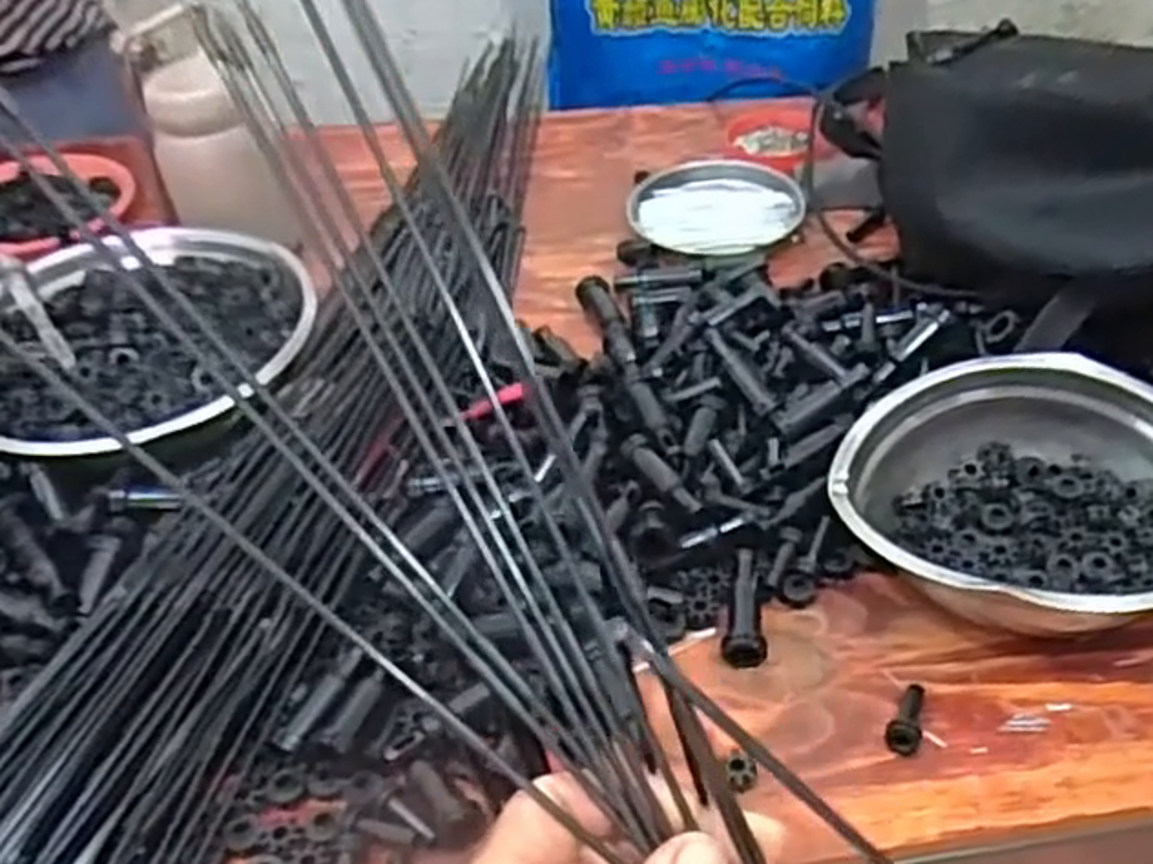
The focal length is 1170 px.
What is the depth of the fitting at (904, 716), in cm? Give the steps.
Edge pixels: (909, 683), (907, 757)
Real size ≈ 3.7 cm
Size in the image = sqrt((909 - 907)^2 + (757 - 683)^2) = 74 px
Depth = focal length * real size / size in the image = 1170 * 3.7 / 74 = 58.5 cm
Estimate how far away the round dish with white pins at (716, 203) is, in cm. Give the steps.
Edge pixels: (625, 210), (807, 210)
Real size ≈ 14.4 cm
Size in the image = 807 - 625 = 182 px
Depth = focal length * real size / size in the image = 1170 * 14.4 / 182 = 92.6 cm
